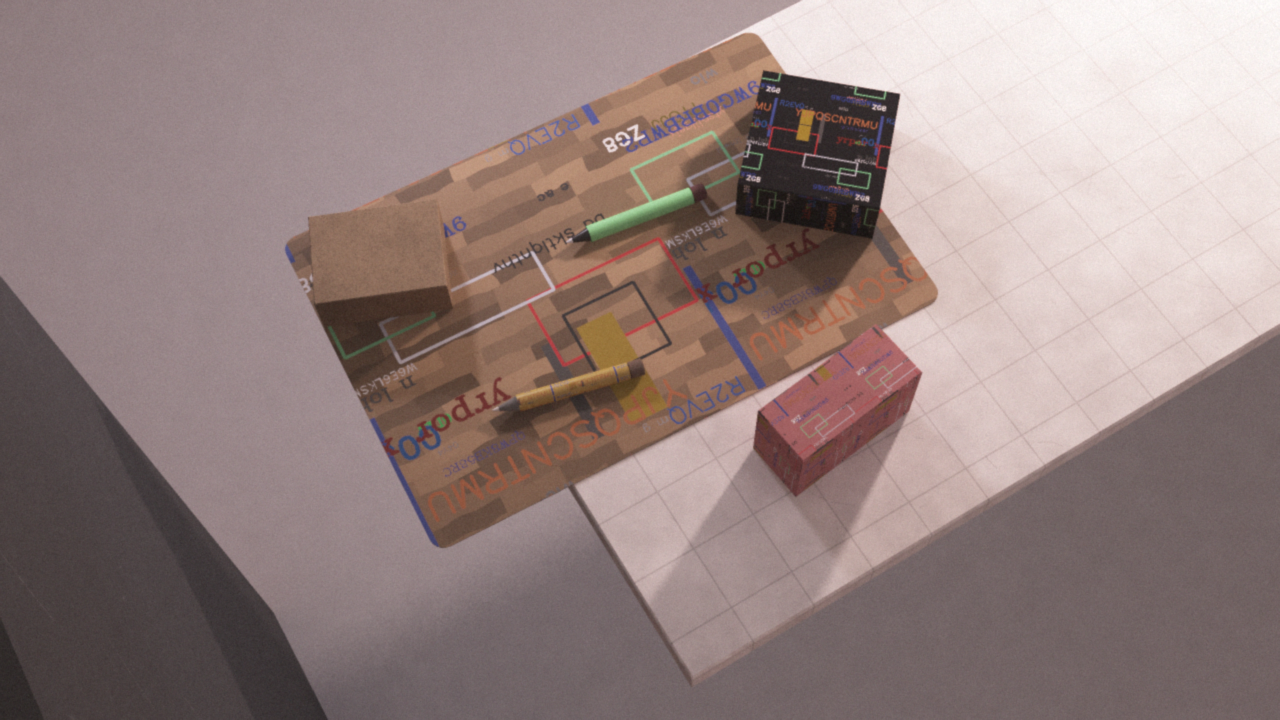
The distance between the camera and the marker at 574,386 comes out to 130 cm.
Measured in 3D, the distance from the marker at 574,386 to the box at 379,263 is 20 cm.
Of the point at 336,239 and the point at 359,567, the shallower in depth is the point at 336,239.
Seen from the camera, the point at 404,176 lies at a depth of 232 cm.
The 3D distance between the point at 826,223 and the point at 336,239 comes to 43 cm.
